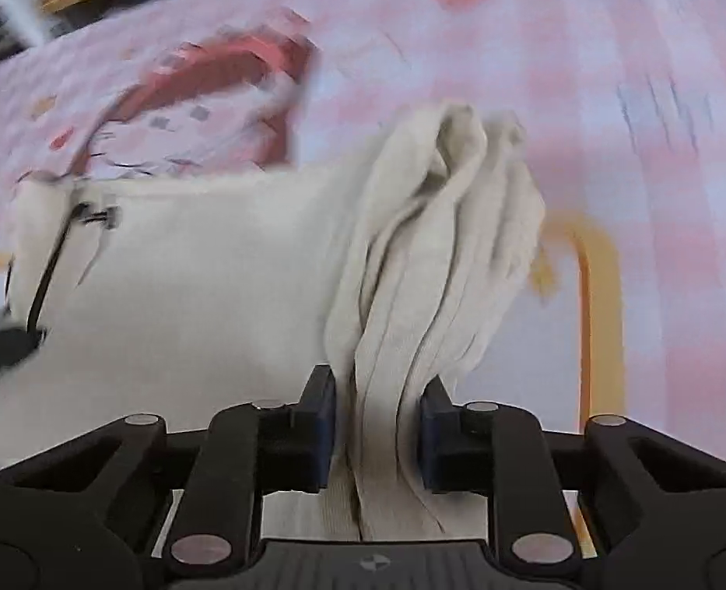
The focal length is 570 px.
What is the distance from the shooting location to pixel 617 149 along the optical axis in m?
0.241

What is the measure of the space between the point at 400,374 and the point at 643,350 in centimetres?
11.5

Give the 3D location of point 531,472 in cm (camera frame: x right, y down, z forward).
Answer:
(2.3, 2.5, 7.5)

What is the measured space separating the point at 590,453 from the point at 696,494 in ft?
0.073

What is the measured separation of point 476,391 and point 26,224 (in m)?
0.201

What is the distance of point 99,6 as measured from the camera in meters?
0.595

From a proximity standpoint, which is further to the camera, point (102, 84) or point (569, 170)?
point (102, 84)

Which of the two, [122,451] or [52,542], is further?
[122,451]

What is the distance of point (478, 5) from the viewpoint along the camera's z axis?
0.334 m

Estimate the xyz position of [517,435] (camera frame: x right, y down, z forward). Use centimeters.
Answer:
(2.4, 2.2, 8.7)

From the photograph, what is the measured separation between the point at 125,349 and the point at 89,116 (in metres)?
0.315

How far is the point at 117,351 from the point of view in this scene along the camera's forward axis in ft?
0.649

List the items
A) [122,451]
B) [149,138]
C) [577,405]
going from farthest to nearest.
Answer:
[149,138] > [577,405] > [122,451]

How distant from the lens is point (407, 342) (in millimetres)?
125

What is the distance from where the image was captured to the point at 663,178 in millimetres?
225

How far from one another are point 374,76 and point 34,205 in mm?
201

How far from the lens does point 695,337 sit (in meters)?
0.186

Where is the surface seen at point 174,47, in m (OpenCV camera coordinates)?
(-0.159, -0.204, 0.440)

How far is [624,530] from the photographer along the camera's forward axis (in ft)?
0.216

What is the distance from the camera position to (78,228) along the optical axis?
22.9 centimetres

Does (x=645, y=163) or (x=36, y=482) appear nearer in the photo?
(x=36, y=482)

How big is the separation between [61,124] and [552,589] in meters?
0.509

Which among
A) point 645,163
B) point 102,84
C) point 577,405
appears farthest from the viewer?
point 102,84
